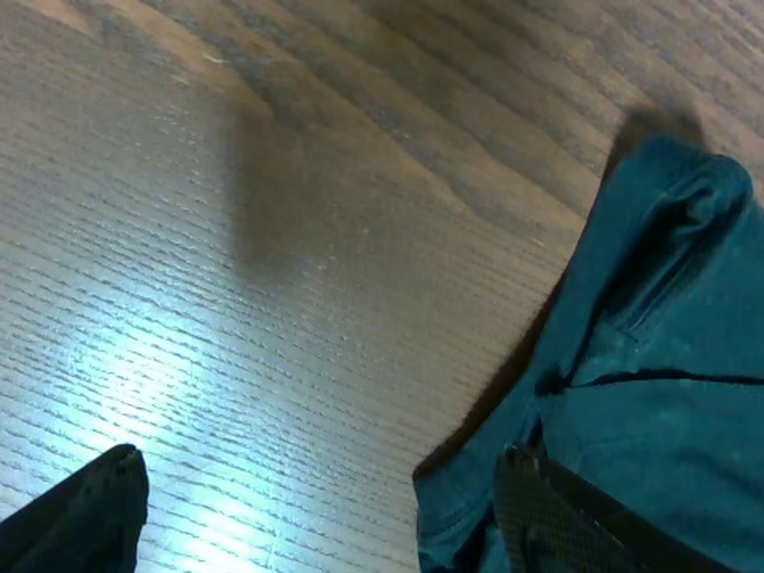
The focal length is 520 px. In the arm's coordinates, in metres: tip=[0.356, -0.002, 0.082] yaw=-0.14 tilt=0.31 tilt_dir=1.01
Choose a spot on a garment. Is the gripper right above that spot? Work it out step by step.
Garment: at (666, 398)
Spot straight below the gripper: (284, 337)
Gap right in the image ≈ 0.156 m
Gap up in the image ≈ -0.030 m
Image right, in the arm's axes = (cos(yaw), sin(yaw)) = (cos(-0.14), sin(-0.14)) = (0.990, -0.140)
Image up, in the arm's axes = (-sin(yaw), cos(yaw)) = (0.140, 0.990)
Move = gap right × image right + gap up × image up = 0.156 × (0.990, -0.140) + (-0.030) × (0.140, 0.990) = (0.150, -0.052) m
Goal = tip + move = (0.356, -0.002) + (0.150, -0.052) = (0.506, -0.054) m
Length of the move = √(0.150² + (-0.052)²) = 0.159 m
Lined up (within 0.02 m)? 0.159 ≥ 0.02, so no
